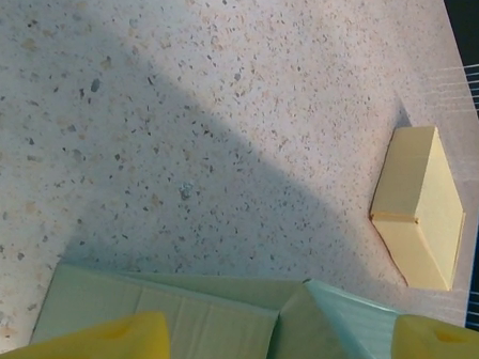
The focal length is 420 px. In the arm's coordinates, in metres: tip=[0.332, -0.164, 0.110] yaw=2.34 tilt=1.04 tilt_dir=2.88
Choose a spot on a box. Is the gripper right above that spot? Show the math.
Box: at (199, 338)
Where the gripper would land: (66, 277)
Gap right in the picture: about 0.009 m
Gap up in the picture: about -0.011 m
Picture right, in the arm's axes = (cos(yaw), sin(yaw)) = (cos(2.34), sin(2.34)) = (-0.696, 0.718)
Picture up, in the arm's axes = (-sin(yaw), cos(yaw)) = (-0.718, -0.696)
Move = gap right * picture right + gap up * picture up = 0.009 * (-0.696, 0.718) + (-0.011) * (-0.718, -0.696) = (0.002, 0.014) m
Target = tip + move = (0.332, -0.164) + (0.002, 0.014) = (0.334, -0.150) m
Length of the move = sqrt(0.002^2 + 0.014^2) = 0.014 m
Lined up (within 0.02 m)? 0.014 < 0.02, so yes
